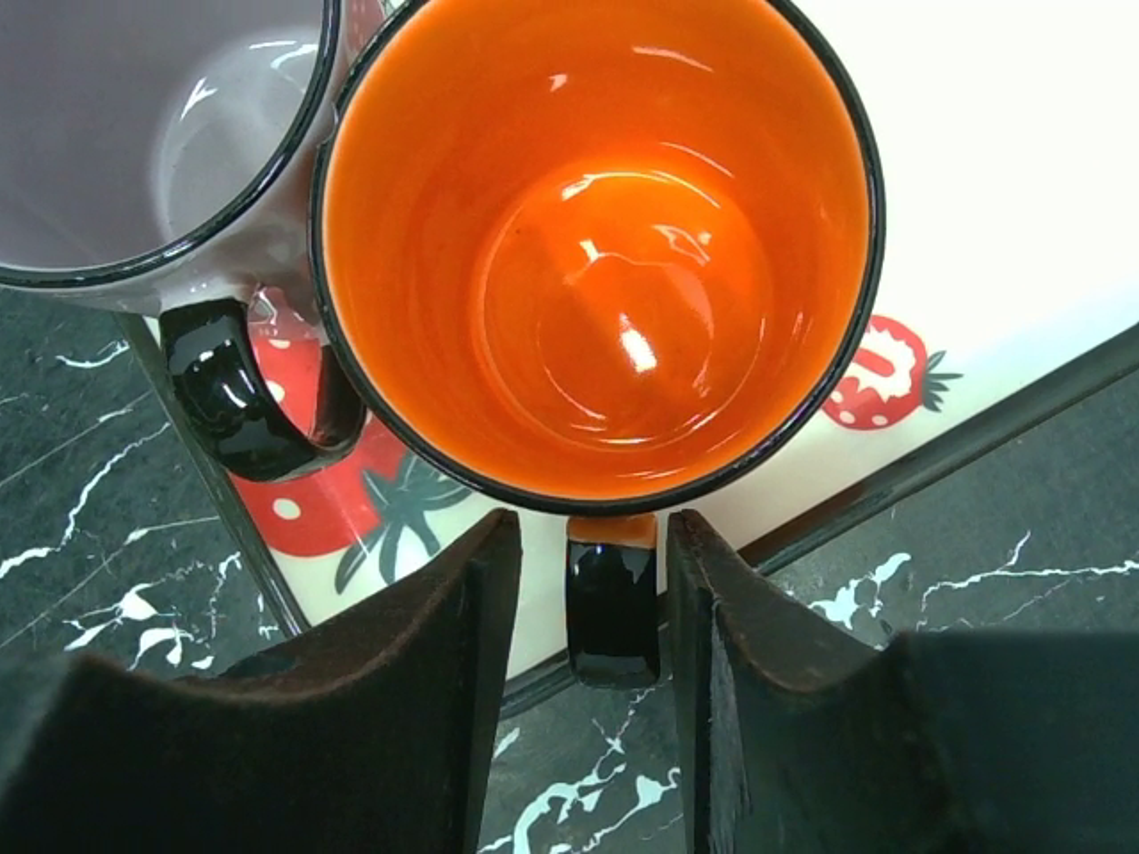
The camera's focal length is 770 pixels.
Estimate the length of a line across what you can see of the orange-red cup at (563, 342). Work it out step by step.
Actual size: about 7.6 cm
Edges: (333, 342), (856, 342)
Size in pixels = 856 - 333 = 523 px
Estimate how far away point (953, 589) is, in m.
0.200
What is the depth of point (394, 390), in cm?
11.7
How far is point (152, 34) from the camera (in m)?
0.174
